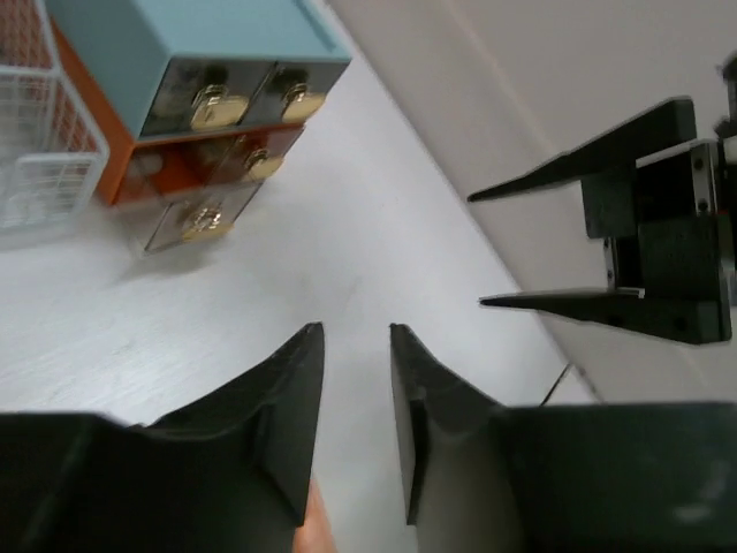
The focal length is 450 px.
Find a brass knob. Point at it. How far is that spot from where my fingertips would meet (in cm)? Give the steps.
Where the fingertips would meet: pixel (354, 332), depth: about 14.9 cm
Brass knob: pixel (303, 103), depth: about 34.0 cm
Forward = object depth - fingertip depth = 34.0 - 14.9 = 19.1 cm
Right of the fingertips: about -4.6 cm
Down from the fingertips: about -15.2 cm
Straight-line distance = sqrt(forward^2 + right^2 + down^2) = sqrt(19.1^2 + (-4.6)^2 + (-15.2)^2) = 24.8 cm
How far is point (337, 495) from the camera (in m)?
0.34
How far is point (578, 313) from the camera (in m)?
0.25
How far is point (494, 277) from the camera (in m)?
0.64
